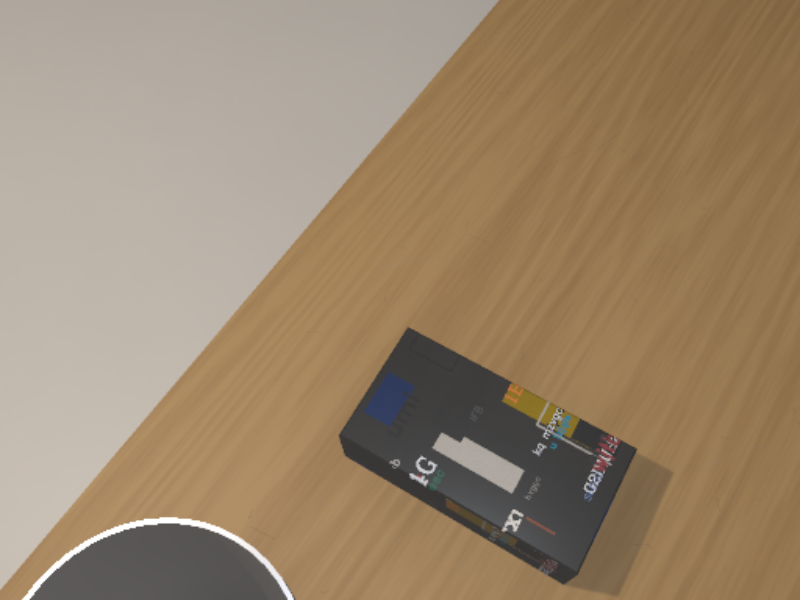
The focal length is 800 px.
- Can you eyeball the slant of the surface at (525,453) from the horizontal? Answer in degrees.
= 0
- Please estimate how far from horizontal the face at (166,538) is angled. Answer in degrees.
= 86
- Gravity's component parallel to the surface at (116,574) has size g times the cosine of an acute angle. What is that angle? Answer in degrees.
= 6
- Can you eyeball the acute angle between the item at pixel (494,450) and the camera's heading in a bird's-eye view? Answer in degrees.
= 57
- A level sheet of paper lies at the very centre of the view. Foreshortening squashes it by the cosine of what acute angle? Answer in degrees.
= 26
